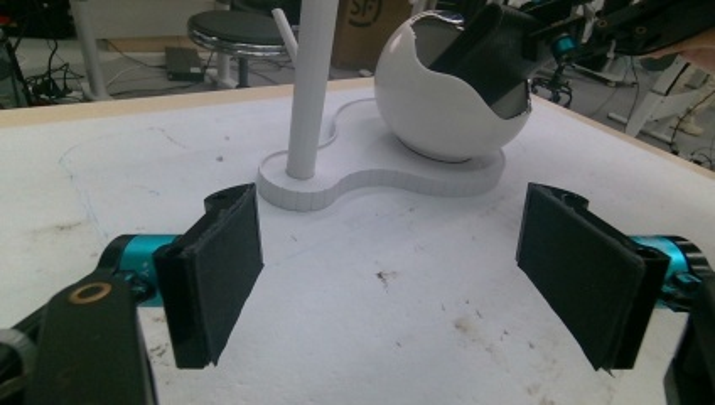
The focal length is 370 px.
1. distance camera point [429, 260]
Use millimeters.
233 mm.
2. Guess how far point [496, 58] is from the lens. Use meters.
0.269 m.
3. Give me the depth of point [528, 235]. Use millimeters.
102 mm.
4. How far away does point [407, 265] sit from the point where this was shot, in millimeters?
226 mm.
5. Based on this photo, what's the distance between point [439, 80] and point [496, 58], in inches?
2.1 in.
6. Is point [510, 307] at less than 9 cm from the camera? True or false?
False.
